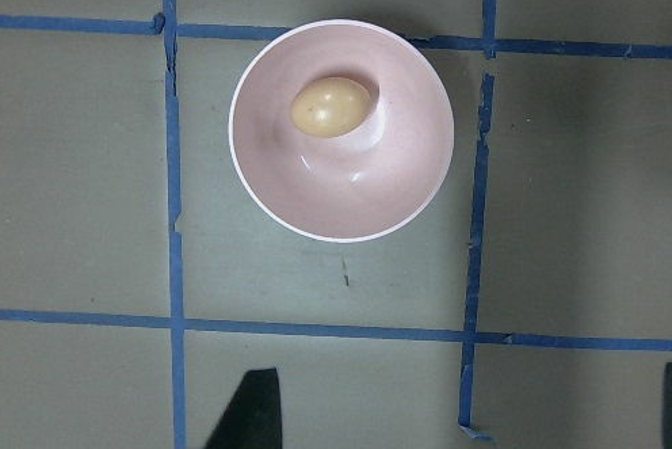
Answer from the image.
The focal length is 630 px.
Q1. Figure out the distance from the fingertips to the tan egg.
A1. 30.6 centimetres

